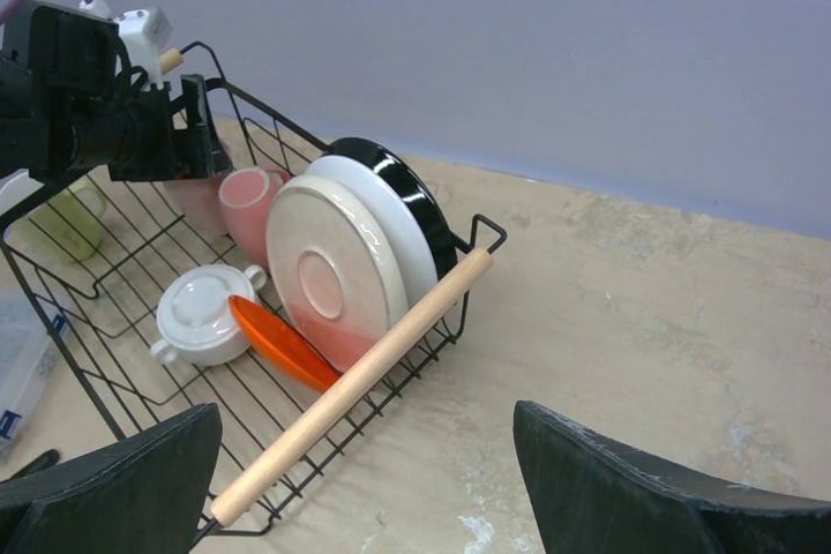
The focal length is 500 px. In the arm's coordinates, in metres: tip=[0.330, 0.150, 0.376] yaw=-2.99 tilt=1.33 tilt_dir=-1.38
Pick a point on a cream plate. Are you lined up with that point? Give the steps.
Cream plate: pixel (330, 251)
Going straight down, the gripper lands at: (431, 548)
Gap right in the picture ≈ -0.065 m
Gap up in the picture ≈ 0.228 m
Picture right, in the arm's axes = (cos(yaw), sin(yaw)) = (cos(-2.99), sin(-2.99)) = (-0.989, -0.151)
Picture up, in the arm's axes = (-sin(yaw), cos(yaw)) = (0.151, -0.989)
Move = gap right · picture right + gap up · picture up = -0.065 · (-0.989, -0.151) + 0.228 · (0.151, -0.989) = (0.099, -0.216) m
New position = tip + move = (0.330, 0.150) + (0.099, -0.216) = (0.429, -0.066) m
Length of the move = √(0.099² + (-0.216)²) = 0.238 m
Lined up (within 0.02 m)? 0.238 ≥ 0.02, so no
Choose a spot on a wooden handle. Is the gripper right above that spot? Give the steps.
Wooden handle: pixel (296, 441)
Going straight down, the gripper lands at: (431, 548)
Gap right in the picture ≈ -0.070 m
Gap up in the picture ≈ 0.042 m
Picture right, in the arm's axes = (cos(yaw), sin(yaw)) = (cos(-2.99), sin(-2.99)) = (-0.989, -0.151)
Picture up, in the arm's axes = (-sin(yaw), cos(yaw)) = (0.151, -0.989)
Move = gap right · picture right + gap up · picture up = -0.070 · (-0.989, -0.151) + 0.042 · (0.151, -0.989) = (0.076, -0.031) m
New position = tip + move = (0.330, 0.150) + (0.076, -0.031) = (0.406, 0.119) m
Length of the move = √(0.076² + (-0.031)²) = 0.082 m
Lined up (within 0.02 m)? 0.082 ≥ 0.02, so no
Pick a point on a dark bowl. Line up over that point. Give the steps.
Dark bowl: pixel (357, 149)
Going straight down, the gripper lands at: (431, 548)
Gap right in the picture ≈ -0.030 m
Gap up in the picture ≈ 0.297 m
Picture right, in the arm's axes = (cos(yaw), sin(yaw)) = (cos(-2.99), sin(-2.99)) = (-0.989, -0.151)
Picture up, in the arm's axes = (-sin(yaw), cos(yaw)) = (0.151, -0.989)
Move = gap right · picture right + gap up · picture up = -0.030 · (-0.989, -0.151) + 0.297 · (0.151, -0.989) = (0.075, -0.289) m
New position = tip + move = (0.330, 0.150) + (0.075, -0.289) = (0.405, -0.139) m
Length of the move = √(0.075² + (-0.289)²) = 0.299 m
Lined up before moving (within 0.02 m)? 0.299 ≥ 0.02, so no
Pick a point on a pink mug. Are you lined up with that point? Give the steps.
Pink mug: pixel (252, 185)
Going straight down, the gripper lands at: (431, 548)
Gap right in the picture ≈ -0.158 m
Gap up in the picture ≈ 0.340 m
Picture right, in the arm's axes = (cos(yaw), sin(yaw)) = (cos(-2.99), sin(-2.99)) = (-0.989, -0.151)
Picture up, in the arm's axes = (-sin(yaw), cos(yaw)) = (0.151, -0.989)
Move = gap right · picture right + gap up · picture up = -0.158 · (-0.989, -0.151) + 0.340 · (0.151, -0.989) = (0.208, -0.312) m
New position = tip + move = (0.330, 0.150) + (0.208, -0.312) = (0.538, -0.162) m
Length of the move = √(0.208² + (-0.312)²) = 0.375 m
Lined up (within 0.02 m)? 0.375 ≥ 0.02, so no
